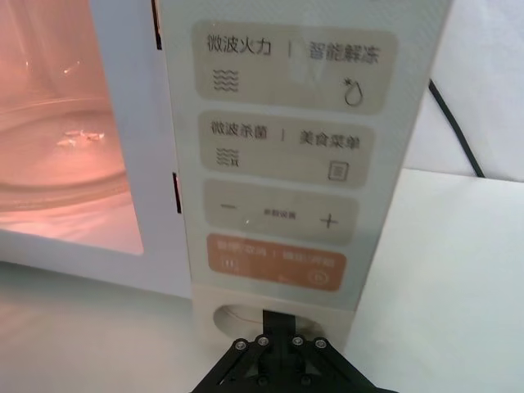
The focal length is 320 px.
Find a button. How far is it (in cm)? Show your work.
Pixel: (313, 217)
Edges: (205, 203), (356, 223)
Span in pixels = sqrt((356 - 205)**2 + (223 - 203)**2) = 152 px
True span ~ 5.9 cm
Distance = focal length * true span / span in pixels = 320 * 5.9 / 152 = 12.4 cm
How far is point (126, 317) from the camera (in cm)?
21.8
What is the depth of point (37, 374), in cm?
18.5
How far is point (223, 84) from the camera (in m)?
0.101
